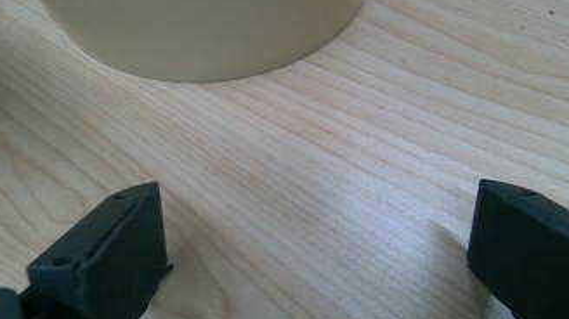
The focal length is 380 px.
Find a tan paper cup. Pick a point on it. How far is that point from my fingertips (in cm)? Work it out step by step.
Where the fingertips would meet: at (313, 202), depth ≈ 11.2 cm
Tan paper cup: at (172, 21), depth ≈ 10.7 cm
Ahead = object depth - fingertip depth = 10.7 - 11.2 = -0.5 cm
Right of the fingertips ≈ -4.1 cm
Down from the fingertips ≈ -5.2 cm
Distance = √(ahead² + right² + down²) = √((-0.5)² + (-4.1)² + (-5.2)²) = 6.6 cm
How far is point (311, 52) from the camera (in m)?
0.14
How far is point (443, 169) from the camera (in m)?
0.12
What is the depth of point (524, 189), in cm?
8.2
